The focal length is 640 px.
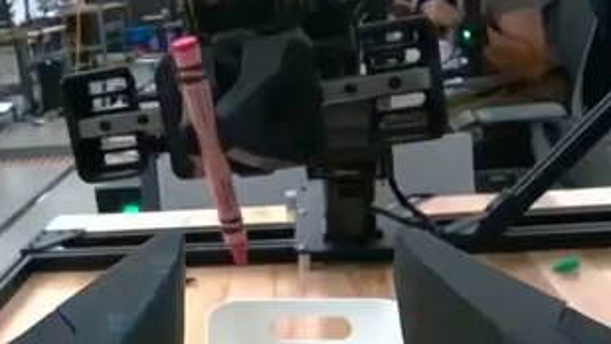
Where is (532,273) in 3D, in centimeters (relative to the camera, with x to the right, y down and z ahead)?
(21.9, 9.9, 65.4)

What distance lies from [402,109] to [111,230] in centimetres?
55.3

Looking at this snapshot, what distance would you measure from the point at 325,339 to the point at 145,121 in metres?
0.229

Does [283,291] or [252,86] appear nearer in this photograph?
[252,86]

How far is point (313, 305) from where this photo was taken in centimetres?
45.9

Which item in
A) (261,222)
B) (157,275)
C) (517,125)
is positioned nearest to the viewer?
(157,275)

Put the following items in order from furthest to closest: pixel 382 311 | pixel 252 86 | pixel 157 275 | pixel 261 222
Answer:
pixel 261 222
pixel 382 311
pixel 252 86
pixel 157 275

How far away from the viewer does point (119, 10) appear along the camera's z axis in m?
5.680

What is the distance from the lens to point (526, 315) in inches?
3.04

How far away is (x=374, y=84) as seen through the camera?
0.302 metres

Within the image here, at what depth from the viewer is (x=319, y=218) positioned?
0.761 meters

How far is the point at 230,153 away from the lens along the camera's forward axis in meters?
0.239

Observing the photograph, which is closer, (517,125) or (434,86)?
(434,86)

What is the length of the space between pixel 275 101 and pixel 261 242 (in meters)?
0.462

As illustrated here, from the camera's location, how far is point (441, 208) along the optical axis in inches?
32.66

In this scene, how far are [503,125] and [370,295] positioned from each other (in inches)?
49.86

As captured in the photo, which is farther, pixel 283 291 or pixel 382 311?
pixel 283 291

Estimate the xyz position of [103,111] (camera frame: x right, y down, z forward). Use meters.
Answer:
(-0.103, -0.031, 0.317)

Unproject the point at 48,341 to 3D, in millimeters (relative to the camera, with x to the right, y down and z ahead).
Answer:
(-27, 18, 64)

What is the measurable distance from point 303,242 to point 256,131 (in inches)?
18.07

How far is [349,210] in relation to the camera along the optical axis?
70.0cm

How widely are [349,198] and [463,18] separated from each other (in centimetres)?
131.1

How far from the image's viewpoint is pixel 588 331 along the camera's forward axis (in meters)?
0.074
